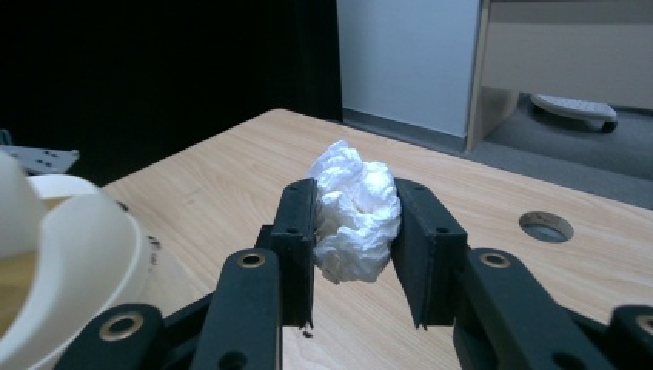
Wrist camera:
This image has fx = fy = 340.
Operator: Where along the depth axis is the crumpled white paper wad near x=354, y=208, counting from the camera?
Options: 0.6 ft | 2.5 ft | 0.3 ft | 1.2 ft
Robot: 0.3 ft
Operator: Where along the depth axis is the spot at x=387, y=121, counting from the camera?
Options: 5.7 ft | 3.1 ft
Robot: 5.7 ft
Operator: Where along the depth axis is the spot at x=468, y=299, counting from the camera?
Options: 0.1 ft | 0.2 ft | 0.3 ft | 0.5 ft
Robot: 0.2 ft
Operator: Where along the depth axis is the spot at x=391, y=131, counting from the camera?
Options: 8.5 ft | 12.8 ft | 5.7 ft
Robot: 5.7 ft
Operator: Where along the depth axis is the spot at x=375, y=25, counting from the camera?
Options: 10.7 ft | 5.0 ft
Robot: 5.0 ft
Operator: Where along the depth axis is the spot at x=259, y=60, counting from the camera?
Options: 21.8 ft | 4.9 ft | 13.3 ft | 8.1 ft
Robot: 4.9 ft
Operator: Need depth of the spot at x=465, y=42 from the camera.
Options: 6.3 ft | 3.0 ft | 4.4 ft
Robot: 4.4 ft
